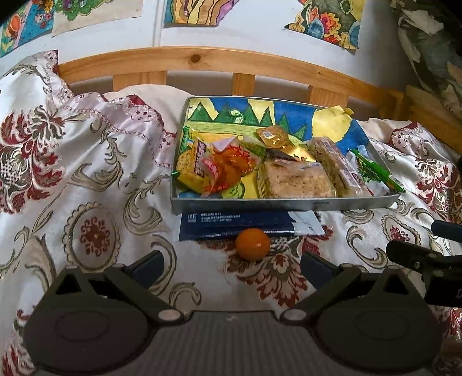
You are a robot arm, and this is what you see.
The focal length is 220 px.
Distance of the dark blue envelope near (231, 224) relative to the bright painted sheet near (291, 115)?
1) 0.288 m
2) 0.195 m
1) 0.288 m
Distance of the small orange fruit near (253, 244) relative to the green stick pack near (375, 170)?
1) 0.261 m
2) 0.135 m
1) 0.261 m
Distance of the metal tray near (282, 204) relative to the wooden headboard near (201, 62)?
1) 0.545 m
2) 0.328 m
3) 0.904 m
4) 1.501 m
2) 0.328 m
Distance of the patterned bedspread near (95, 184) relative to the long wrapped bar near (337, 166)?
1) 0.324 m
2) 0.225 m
1) 0.324 m
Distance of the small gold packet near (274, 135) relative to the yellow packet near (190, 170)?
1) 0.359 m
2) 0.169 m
2) 0.169 m
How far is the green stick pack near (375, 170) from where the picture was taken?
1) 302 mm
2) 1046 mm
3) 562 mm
1) 302 mm
